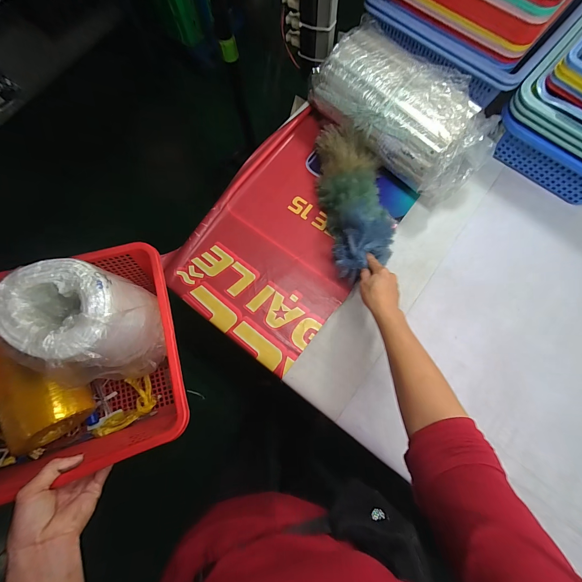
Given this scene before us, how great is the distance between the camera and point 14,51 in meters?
1.276

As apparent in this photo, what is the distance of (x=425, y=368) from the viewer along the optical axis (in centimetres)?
36.9

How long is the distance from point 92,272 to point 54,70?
1.779 m

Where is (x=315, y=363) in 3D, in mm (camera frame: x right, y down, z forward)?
(48, 142, 556)

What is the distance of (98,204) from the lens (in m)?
1.846

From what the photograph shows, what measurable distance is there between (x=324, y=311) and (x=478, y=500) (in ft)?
1.260

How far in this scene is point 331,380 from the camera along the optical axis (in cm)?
54.8

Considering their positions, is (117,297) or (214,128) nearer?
(117,297)

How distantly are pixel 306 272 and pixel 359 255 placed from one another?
12.1 cm

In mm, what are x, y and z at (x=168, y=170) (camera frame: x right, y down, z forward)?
(-848, -831, 1970)

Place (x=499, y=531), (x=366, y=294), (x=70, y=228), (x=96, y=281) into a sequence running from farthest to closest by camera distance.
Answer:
(x=70, y=228)
(x=366, y=294)
(x=96, y=281)
(x=499, y=531)

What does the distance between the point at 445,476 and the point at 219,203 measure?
0.607 metres

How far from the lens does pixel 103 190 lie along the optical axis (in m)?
1.835

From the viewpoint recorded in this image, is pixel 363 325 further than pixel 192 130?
No

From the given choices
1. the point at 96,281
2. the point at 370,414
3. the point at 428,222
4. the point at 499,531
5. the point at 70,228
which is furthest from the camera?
the point at 70,228

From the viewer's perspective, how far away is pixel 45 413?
0.358 m

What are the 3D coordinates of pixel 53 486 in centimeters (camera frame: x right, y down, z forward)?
(-25.9, 21.3, 31.0)

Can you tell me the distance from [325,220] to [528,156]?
1.480ft

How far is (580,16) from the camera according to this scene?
0.561 meters

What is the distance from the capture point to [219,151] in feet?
6.709

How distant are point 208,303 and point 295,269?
19.5 cm

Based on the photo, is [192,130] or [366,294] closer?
[366,294]

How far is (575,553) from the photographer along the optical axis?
477 mm
